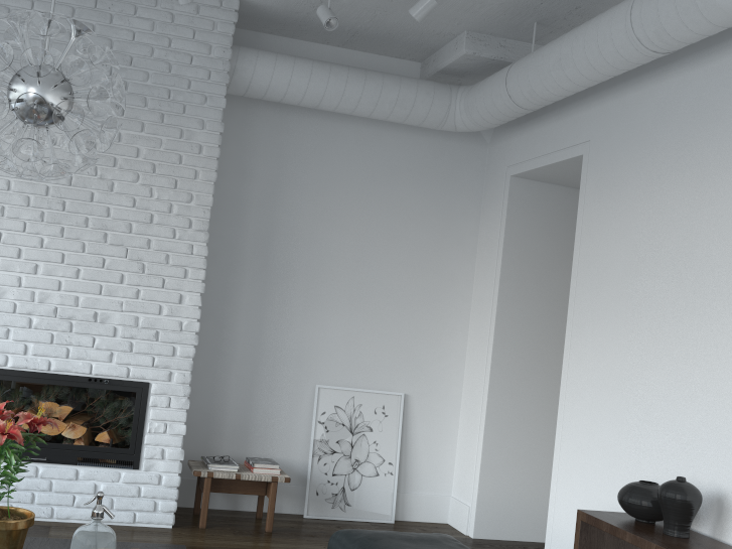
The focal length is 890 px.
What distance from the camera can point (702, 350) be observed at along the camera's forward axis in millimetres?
4014

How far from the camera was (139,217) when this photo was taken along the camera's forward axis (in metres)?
5.21

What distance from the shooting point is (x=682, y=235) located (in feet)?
13.9

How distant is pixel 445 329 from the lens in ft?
21.0

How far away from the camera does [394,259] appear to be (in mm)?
6297

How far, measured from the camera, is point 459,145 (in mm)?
6459

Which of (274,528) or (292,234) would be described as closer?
(274,528)

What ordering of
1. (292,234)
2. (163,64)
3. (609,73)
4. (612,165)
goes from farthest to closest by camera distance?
(292,234) → (163,64) → (612,165) → (609,73)

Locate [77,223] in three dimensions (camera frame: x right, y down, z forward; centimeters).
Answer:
(-168, -30, 511)

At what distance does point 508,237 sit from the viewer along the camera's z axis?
6.11 meters

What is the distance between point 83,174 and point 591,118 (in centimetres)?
296

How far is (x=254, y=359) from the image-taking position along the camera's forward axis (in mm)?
5992

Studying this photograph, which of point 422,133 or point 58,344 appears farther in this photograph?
point 422,133

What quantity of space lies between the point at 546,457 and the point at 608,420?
160 cm

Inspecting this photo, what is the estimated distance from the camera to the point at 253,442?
5.98 m

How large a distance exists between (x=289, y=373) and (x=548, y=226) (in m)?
2.04

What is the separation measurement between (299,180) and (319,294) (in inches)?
31.2

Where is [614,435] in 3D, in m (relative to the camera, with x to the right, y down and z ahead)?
(1.25, 0.81, 4.57)

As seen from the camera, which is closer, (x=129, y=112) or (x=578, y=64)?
(x=578, y=64)

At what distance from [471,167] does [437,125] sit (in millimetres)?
601

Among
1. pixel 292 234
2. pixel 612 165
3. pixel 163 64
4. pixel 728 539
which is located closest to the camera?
pixel 728 539

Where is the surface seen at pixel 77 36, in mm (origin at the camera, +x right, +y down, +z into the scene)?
(-933, -768, 2835)

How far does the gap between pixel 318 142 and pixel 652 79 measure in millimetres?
2350
